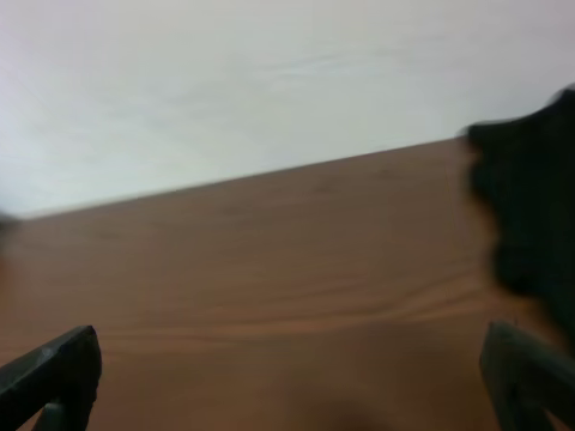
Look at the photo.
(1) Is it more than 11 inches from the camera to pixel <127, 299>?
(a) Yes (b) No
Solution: a
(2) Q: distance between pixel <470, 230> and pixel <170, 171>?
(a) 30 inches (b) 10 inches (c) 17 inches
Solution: c
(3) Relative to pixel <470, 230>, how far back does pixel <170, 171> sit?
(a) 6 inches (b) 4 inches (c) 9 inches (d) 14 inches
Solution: c
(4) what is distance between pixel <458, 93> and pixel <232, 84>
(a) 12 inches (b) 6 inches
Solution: a
